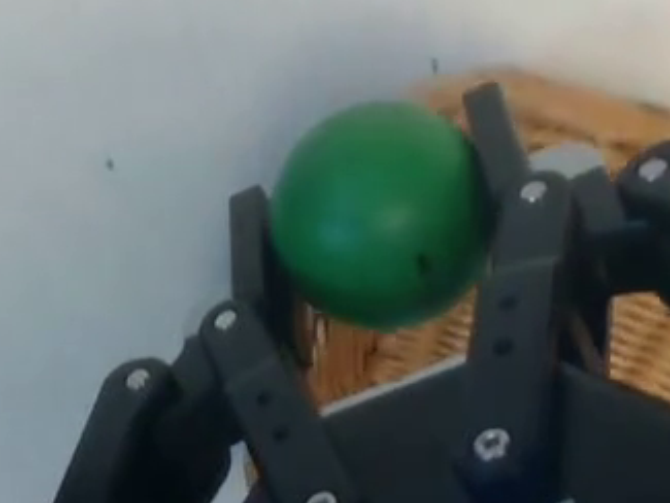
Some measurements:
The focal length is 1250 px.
1. Please determine how far apart the point at (139, 31) and the point at (13, 219) are.
[A] 4.9 cm
[B] 8.9 cm
B
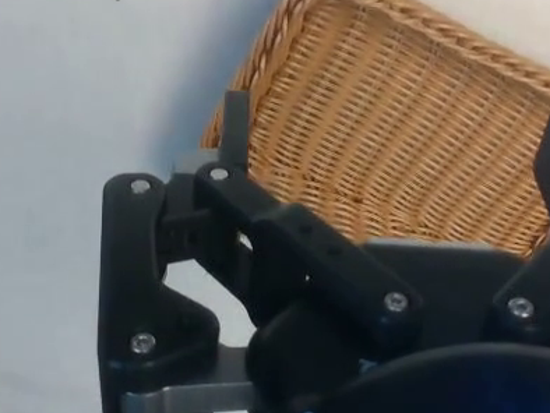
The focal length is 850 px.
2. Please determine how far apart the basket at (447, 127) and the point at (482, 49) are.
[A] 5.7 cm
[B] 9.7 cm
[C] 3.4 cm
B
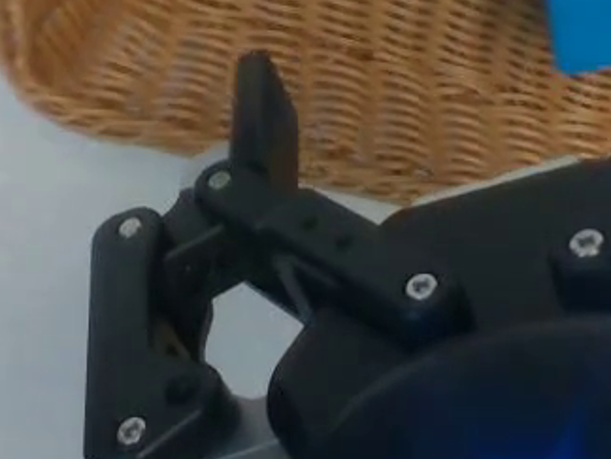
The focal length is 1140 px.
3. Please determine how far apart the point at (83, 59) and the point at (44, 133) are.
[A] 3.3 cm
[B] 7.9 cm
[C] 5.1 cm
B
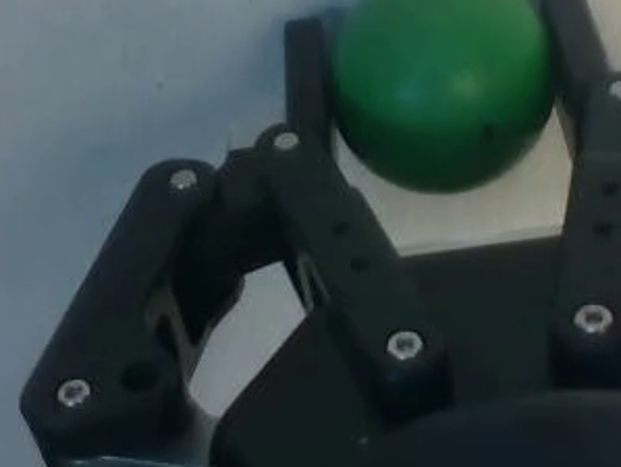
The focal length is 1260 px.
4. Please determine how far apart the green ball at (445, 75) and the point at (563, 181) are.
[A] 6.7 cm
[B] 1.8 cm
[C] 0.9 cm
[D] 3.4 cm
A
